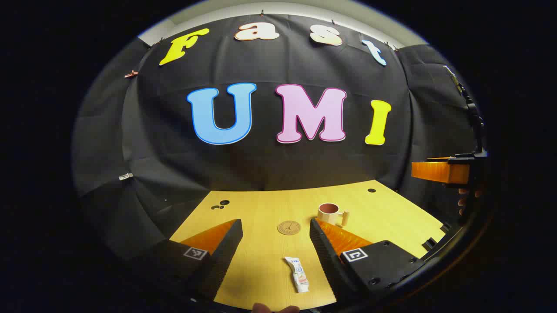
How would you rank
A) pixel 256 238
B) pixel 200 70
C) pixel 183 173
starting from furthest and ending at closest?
pixel 183 173, pixel 200 70, pixel 256 238

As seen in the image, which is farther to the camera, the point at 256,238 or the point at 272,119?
the point at 272,119

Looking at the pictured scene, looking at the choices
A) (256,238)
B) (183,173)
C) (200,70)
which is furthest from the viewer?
(183,173)

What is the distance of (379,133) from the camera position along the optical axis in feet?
2.207

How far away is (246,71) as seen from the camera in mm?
508

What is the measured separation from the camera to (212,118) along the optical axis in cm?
57.1

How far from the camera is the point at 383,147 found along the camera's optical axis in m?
0.712

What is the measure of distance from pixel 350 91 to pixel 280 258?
2.859 ft

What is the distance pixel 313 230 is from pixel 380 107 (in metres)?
0.856

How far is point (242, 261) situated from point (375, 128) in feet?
3.127

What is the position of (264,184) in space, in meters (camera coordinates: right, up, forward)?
(-0.079, -0.163, 0.776)

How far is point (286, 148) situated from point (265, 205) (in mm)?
337

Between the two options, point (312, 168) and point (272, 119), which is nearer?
point (272, 119)

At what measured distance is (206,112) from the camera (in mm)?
557

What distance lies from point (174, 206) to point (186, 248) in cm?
84.0

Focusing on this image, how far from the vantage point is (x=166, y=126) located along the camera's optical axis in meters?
0.544

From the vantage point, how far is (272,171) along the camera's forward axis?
738mm

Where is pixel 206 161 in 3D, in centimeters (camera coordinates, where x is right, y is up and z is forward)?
(-37.8, -1.1, 66.7)

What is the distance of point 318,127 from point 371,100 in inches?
15.39

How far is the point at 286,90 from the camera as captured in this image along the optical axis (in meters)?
0.563

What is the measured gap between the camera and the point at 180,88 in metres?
0.487

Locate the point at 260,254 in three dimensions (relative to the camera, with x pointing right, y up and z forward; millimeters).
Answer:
(-59, -340, 341)

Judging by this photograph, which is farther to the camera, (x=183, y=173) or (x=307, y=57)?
(x=183, y=173)
